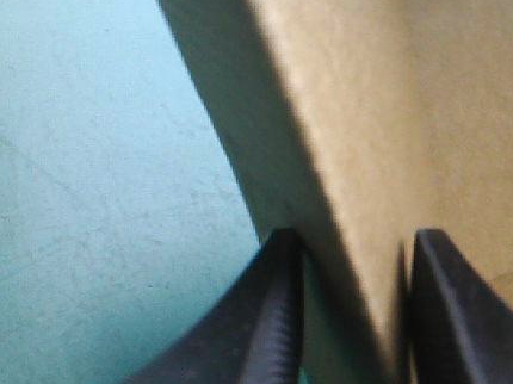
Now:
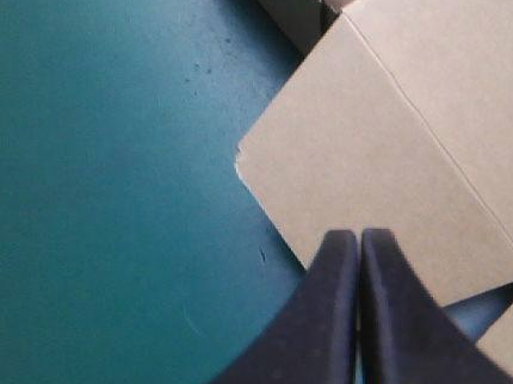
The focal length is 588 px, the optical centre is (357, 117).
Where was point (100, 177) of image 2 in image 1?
out of view
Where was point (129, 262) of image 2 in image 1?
out of view
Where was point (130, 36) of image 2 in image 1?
out of view
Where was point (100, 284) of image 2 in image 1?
out of view
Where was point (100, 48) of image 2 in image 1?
out of view
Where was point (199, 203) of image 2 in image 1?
out of view
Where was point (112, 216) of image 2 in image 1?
out of view
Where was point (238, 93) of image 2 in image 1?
out of view
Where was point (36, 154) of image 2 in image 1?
out of view
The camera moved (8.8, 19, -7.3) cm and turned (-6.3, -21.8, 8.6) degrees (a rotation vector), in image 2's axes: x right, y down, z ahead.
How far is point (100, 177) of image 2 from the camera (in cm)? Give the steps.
Same point in image 1: out of view, so can't triangulate
Depth: about 38.4 cm
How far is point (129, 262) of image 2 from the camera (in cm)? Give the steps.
Same point in image 1: out of view, so can't triangulate
Depth: about 36.0 cm
